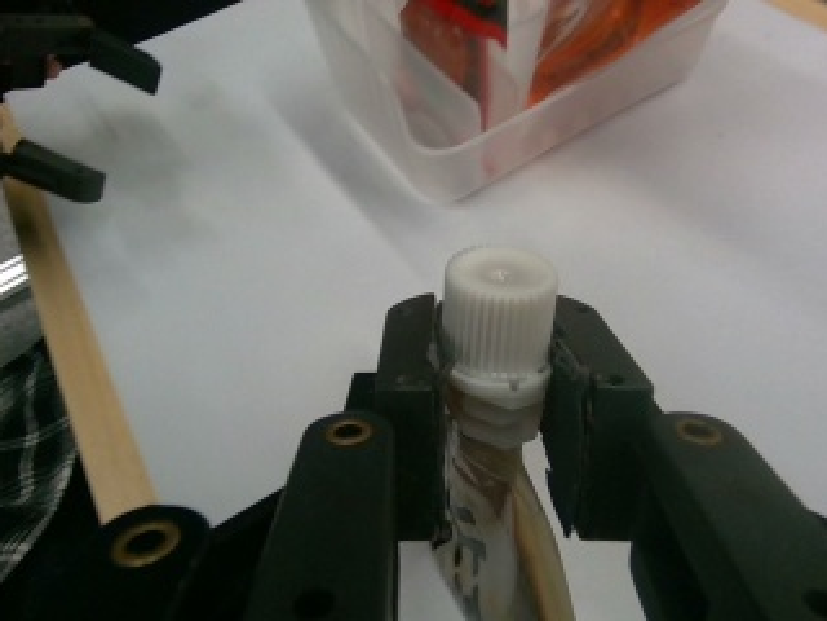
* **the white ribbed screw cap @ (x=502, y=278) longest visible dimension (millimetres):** 24
